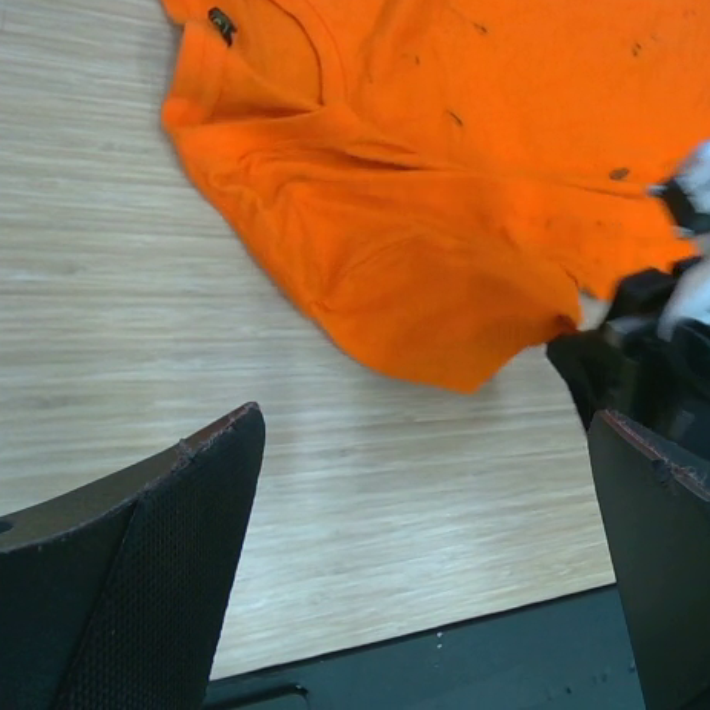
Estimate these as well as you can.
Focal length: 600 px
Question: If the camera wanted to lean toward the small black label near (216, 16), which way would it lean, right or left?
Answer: Left.

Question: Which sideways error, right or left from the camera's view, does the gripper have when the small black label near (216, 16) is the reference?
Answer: Right.

